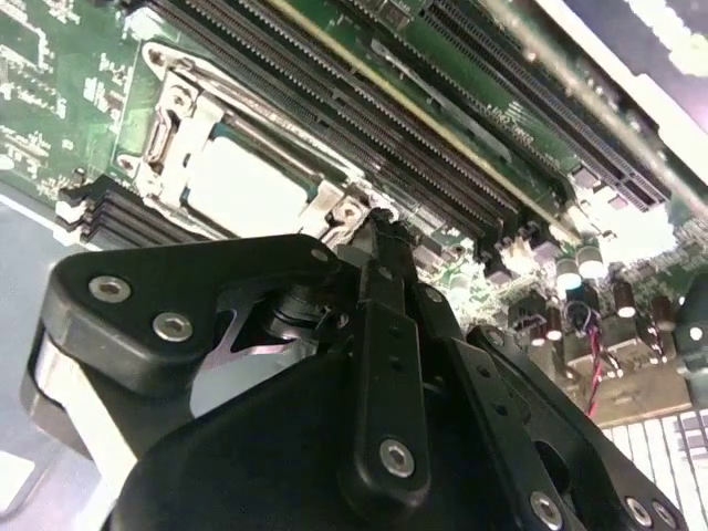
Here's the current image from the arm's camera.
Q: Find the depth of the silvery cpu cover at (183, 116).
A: 6.0in
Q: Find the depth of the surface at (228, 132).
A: 5.9in
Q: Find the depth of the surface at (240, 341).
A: 4.2in
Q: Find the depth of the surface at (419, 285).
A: 5.0in
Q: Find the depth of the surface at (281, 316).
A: 4.3in
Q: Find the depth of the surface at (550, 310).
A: 7.1in
